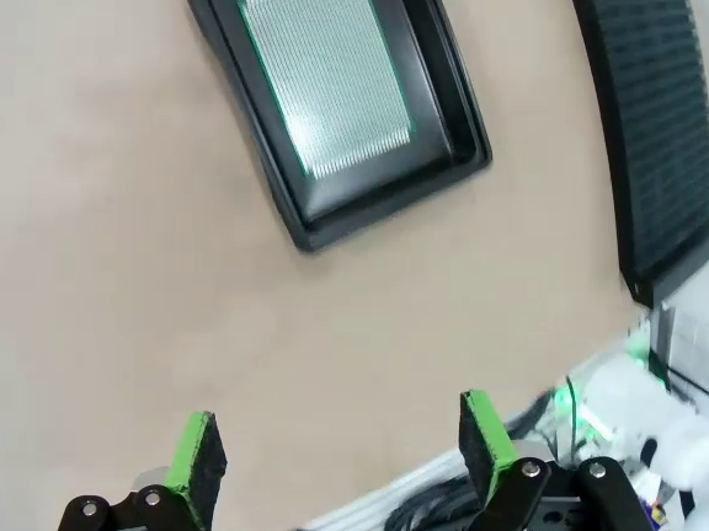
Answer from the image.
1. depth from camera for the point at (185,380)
About 0.286 meters.
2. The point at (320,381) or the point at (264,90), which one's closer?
The point at (264,90).
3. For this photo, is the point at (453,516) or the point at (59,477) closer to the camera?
The point at (59,477).
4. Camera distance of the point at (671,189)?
About 0.362 meters.
